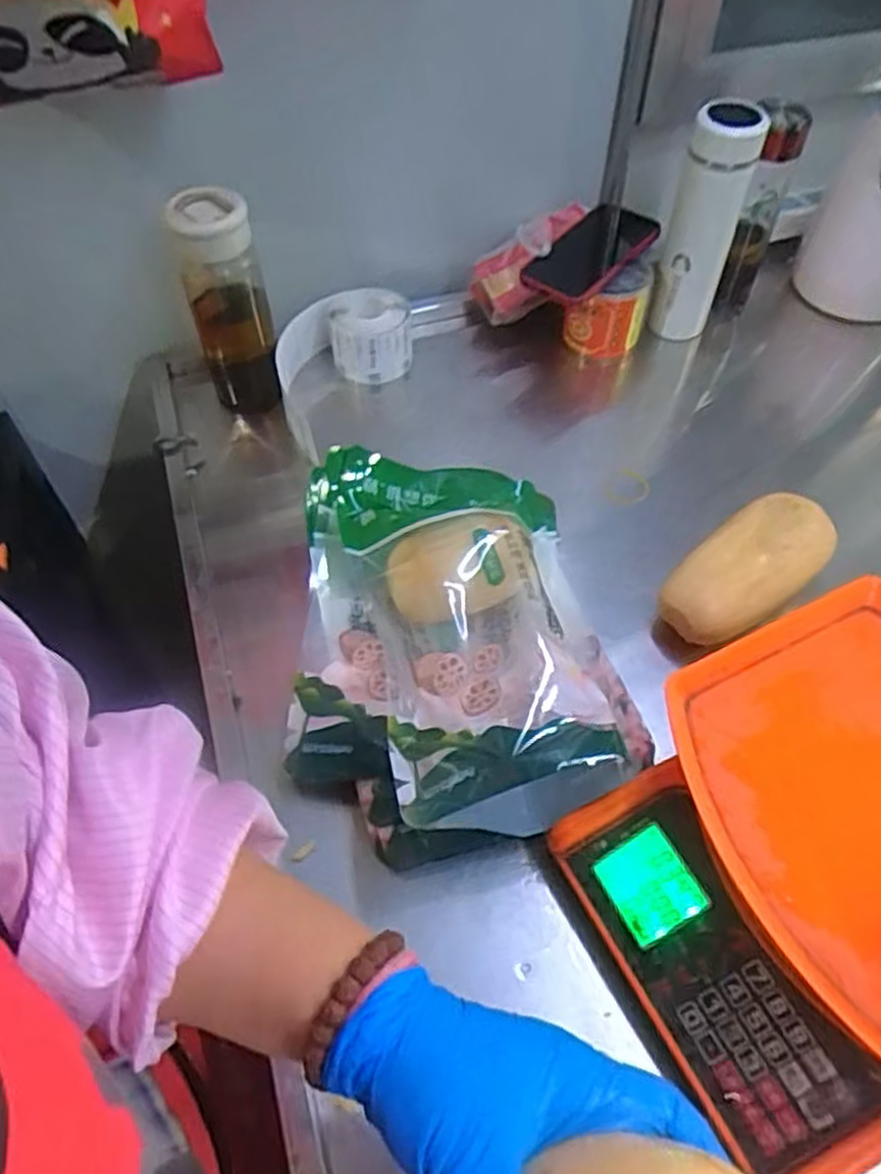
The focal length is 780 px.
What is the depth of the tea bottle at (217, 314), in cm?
76.3
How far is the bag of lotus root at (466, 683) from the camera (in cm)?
59.8
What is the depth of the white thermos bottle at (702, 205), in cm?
81.0
